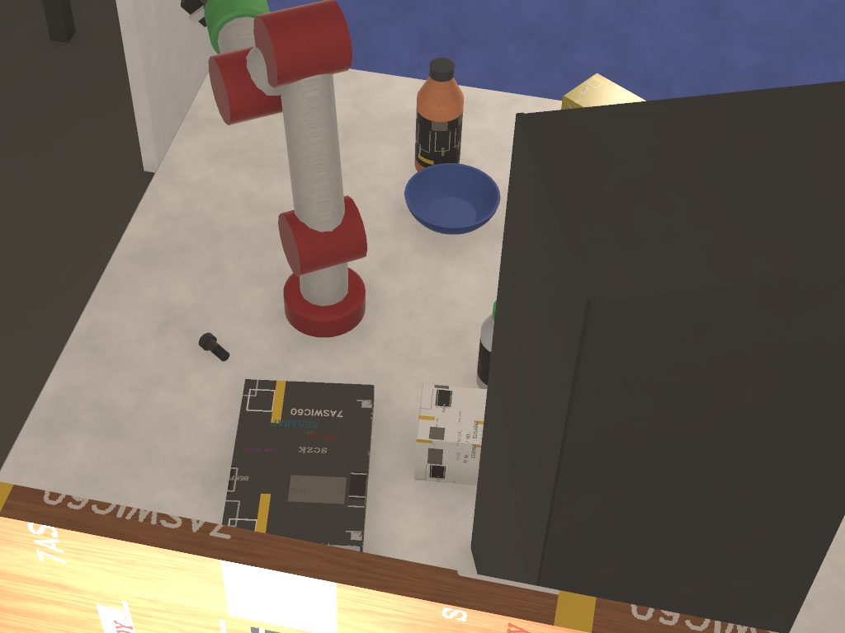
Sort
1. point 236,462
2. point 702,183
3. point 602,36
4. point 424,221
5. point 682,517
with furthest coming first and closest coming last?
point 602,36 > point 424,221 > point 236,462 > point 682,517 > point 702,183

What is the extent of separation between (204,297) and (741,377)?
792mm

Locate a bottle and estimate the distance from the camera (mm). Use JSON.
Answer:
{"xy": [439, 117], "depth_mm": 1582}

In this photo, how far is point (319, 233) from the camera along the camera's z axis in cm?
137.7

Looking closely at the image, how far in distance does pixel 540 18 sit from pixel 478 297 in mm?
589

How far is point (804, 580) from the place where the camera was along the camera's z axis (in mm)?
1090

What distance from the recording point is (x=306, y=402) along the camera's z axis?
4.528ft

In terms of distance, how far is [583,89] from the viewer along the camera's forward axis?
5.337 feet

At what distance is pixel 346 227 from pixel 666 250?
2.041 feet

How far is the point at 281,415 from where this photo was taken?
1.37 metres

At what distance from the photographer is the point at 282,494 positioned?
4.268 feet

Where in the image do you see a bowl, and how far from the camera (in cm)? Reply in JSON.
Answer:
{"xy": [452, 198], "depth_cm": 162.6}

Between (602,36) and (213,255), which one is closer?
(213,255)

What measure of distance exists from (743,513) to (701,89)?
1.10 metres

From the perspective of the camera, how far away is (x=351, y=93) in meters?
1.77

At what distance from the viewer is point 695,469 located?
93.2 centimetres

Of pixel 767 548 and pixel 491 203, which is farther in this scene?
pixel 491 203

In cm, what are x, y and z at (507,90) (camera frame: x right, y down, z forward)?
(13.1, -34.8, 203.0)

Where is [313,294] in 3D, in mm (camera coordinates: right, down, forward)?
(-119, -24, 1445)
